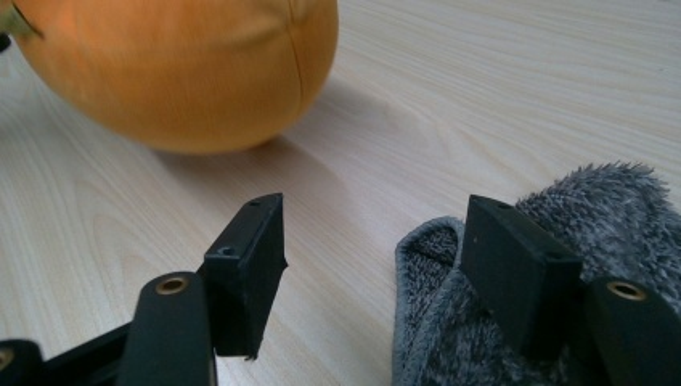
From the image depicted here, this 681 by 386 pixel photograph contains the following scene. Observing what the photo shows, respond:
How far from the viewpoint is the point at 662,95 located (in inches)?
8.48

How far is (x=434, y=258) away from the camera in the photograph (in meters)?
0.154

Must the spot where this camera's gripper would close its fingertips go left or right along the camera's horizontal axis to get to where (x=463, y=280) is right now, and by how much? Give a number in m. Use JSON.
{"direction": "right", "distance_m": 0.038}

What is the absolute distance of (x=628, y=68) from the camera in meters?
0.237

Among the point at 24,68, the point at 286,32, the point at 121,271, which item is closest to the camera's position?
the point at 286,32

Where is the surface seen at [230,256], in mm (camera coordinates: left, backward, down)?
(21, -66, 12)

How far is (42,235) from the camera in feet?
0.652

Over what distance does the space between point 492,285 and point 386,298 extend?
7.3 cm

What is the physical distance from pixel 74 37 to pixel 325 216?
0.432 ft

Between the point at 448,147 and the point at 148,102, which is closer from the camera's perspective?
the point at 148,102

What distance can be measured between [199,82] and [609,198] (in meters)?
0.165

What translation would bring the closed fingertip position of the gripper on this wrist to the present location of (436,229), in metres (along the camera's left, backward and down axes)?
(-0.034, -0.042, 0.010)

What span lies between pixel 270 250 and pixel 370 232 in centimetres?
9.6

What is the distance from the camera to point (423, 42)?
0.948 feet

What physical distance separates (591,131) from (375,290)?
0.529 ft

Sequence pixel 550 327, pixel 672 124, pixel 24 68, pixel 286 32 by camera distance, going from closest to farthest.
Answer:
pixel 550 327 → pixel 286 32 → pixel 672 124 → pixel 24 68

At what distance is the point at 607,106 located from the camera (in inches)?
8.45

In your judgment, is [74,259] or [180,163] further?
[180,163]

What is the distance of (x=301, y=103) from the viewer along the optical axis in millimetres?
172

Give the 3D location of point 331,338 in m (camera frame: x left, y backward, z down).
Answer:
(0.003, -0.145, 0.061)

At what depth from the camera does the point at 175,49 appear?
13.5cm

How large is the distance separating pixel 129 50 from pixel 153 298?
0.378 feet

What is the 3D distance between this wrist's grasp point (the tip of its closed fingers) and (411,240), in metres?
0.055

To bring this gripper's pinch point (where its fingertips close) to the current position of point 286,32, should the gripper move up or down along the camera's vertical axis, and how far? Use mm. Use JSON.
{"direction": "up", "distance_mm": 72}

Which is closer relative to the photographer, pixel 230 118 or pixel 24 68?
pixel 230 118

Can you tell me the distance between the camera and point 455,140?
0.692ft

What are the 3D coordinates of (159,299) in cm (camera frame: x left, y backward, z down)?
(3.2, -6.1, 1.9)
